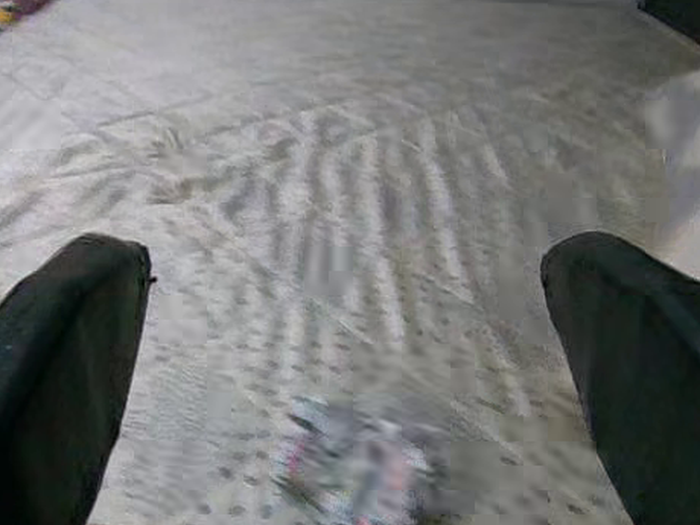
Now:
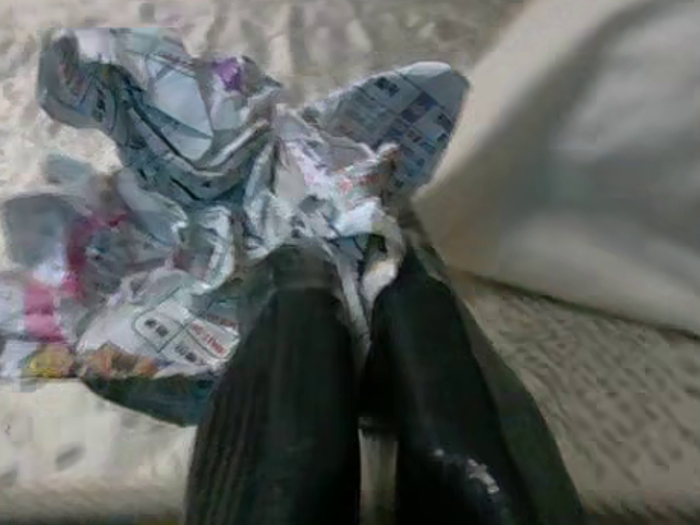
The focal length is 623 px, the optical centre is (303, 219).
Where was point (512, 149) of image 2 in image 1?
hidden
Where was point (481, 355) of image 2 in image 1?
on the gripper
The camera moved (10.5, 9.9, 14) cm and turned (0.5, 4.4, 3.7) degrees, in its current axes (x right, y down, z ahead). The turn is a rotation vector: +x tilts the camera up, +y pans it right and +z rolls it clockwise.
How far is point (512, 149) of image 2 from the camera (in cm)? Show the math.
Match in image 1: hidden, so can't triangulate
Depth by eye ≈ 21.8 cm
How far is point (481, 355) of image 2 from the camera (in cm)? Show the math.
Match in image 1: it moves with the camera, so can't triangulate
Depth by eye ≈ 6.7 cm
